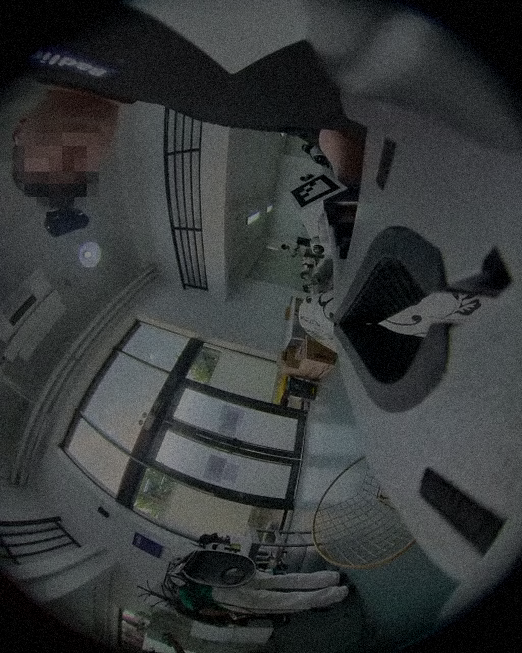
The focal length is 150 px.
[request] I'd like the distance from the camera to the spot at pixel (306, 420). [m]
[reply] 2.37
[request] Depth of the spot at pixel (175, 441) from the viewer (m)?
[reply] 1.94
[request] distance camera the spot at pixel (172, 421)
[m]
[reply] 2.11
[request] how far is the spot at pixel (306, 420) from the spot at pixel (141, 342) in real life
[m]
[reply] 3.77
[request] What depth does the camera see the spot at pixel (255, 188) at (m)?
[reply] 3.38
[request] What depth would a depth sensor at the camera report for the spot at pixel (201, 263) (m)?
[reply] 3.13
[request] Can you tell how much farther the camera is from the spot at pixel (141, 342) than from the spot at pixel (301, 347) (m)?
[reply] 0.46
